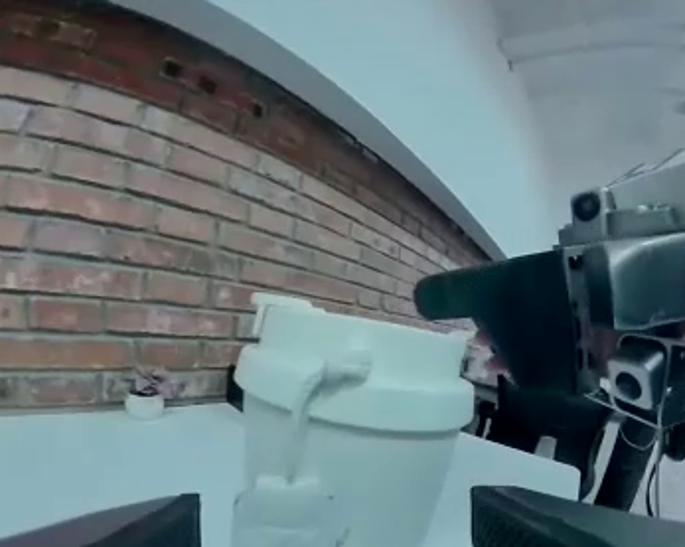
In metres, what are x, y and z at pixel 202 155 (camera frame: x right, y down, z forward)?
(-0.257, -0.231, 0.536)

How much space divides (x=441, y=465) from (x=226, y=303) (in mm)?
547

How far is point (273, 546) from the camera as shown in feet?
0.177

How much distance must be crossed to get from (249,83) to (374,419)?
0.733 meters

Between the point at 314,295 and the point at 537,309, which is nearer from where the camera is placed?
the point at 537,309

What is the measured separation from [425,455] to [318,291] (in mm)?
670

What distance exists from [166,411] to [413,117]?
91.9cm

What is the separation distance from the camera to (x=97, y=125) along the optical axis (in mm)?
402

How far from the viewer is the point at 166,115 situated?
1.598 ft

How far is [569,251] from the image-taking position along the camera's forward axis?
0.495ft

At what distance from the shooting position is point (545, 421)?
87.3 cm

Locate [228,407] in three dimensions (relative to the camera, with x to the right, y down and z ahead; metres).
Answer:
(-0.222, 0.248, 0.504)

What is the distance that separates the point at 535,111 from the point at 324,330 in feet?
10.759

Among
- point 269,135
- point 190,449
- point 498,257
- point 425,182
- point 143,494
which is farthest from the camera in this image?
point 498,257

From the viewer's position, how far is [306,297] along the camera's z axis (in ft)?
2.320

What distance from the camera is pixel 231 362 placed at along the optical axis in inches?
21.80

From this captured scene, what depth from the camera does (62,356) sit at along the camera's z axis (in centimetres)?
34.1

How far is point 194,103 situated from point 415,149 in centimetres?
55.3

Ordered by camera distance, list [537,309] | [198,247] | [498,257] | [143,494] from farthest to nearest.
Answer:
[498,257] > [198,247] > [143,494] > [537,309]

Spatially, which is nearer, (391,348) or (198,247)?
(391,348)

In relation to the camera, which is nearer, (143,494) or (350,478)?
(350,478)

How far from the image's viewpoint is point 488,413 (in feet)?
3.864

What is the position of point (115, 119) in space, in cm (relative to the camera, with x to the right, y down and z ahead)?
(-36.6, -27.7, 42.3)
